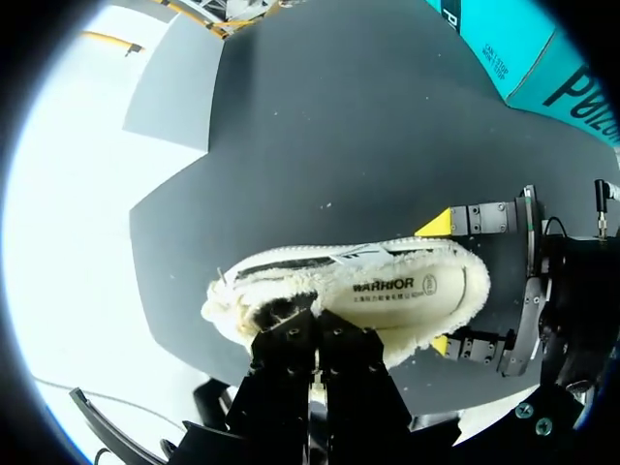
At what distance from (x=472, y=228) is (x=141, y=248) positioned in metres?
0.569

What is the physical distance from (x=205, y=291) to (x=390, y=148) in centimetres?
29.9

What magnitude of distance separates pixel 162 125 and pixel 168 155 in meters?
0.051

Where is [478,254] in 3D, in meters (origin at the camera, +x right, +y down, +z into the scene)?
(0.150, 0.015, 0.145)

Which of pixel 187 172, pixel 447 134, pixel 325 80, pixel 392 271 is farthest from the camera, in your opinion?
pixel 187 172

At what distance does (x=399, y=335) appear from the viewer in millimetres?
126

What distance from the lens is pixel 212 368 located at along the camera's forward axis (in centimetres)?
28.9

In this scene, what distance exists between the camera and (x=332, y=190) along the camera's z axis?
190mm

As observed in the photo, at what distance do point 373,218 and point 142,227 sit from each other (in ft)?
1.553

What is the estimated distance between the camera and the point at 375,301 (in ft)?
0.499

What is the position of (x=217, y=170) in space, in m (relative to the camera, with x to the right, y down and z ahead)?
(-0.131, -0.091, 0.241)

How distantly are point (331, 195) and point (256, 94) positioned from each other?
0.178 meters

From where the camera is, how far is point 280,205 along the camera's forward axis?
0.211 m

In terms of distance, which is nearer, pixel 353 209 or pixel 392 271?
pixel 392 271

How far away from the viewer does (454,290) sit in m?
0.133

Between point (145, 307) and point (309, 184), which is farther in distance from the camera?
point (145, 307)

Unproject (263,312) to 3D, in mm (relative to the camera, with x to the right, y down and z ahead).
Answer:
(-37, 53, 137)

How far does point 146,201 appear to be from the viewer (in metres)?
0.328

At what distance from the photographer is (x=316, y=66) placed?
0.598 ft

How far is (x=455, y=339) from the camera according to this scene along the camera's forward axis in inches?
4.58

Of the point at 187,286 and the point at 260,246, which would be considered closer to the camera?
the point at 260,246

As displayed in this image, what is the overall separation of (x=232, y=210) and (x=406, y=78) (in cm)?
25.3

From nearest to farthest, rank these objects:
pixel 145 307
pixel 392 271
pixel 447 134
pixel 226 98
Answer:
pixel 392 271, pixel 447 134, pixel 226 98, pixel 145 307
